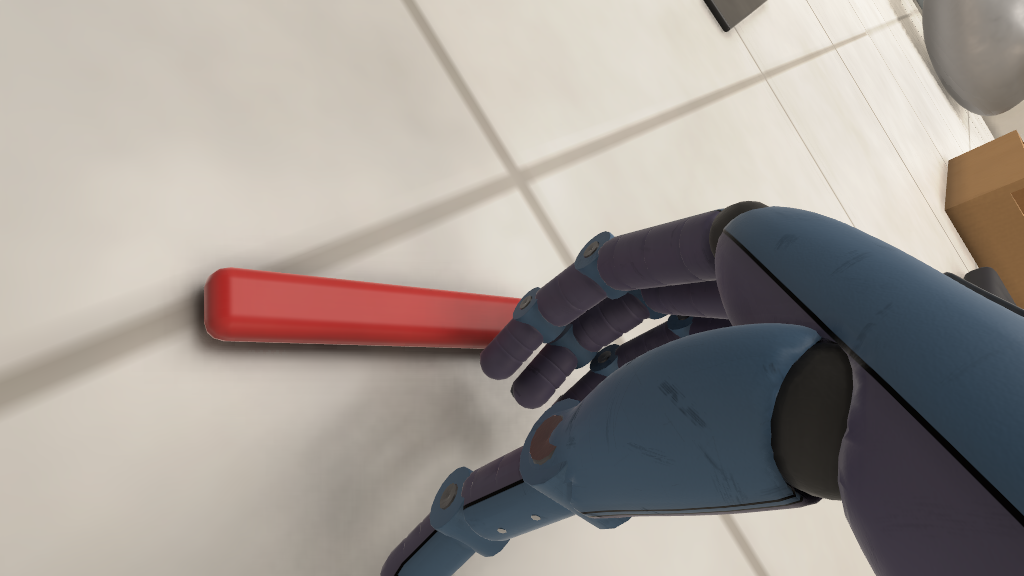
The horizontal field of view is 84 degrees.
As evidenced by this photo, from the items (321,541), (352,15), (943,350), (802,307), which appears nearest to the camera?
(943,350)

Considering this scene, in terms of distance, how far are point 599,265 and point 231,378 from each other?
0.114m

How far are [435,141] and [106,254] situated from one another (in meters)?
0.143

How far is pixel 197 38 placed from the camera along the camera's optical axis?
0.206 meters

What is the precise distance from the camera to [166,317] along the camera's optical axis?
16.5 cm

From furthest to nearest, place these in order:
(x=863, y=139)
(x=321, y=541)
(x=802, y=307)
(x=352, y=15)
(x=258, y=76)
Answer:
(x=863, y=139), (x=352, y=15), (x=258, y=76), (x=321, y=541), (x=802, y=307)

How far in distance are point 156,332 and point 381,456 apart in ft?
0.253

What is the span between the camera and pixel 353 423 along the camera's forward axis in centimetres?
18.9

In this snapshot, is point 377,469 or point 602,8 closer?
point 377,469

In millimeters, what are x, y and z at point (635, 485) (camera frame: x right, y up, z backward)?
(21, -34, -99)

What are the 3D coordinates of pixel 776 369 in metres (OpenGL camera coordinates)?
(0.038, -0.012, -0.082)

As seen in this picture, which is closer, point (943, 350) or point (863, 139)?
point (943, 350)

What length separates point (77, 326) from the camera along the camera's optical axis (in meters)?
0.150

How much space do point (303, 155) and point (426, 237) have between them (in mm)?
57

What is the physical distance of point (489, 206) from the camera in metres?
0.272

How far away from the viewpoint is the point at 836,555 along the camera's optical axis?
35.6 centimetres

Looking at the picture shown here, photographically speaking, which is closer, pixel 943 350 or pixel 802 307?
pixel 943 350

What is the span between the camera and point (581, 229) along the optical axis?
0.313 m

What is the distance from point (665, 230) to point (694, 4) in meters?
0.545

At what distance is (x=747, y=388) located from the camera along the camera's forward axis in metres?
0.082

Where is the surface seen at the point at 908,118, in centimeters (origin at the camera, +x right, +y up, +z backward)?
(88.5, 37.8, -128.3)

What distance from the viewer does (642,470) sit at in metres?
0.096

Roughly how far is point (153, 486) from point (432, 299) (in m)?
0.101
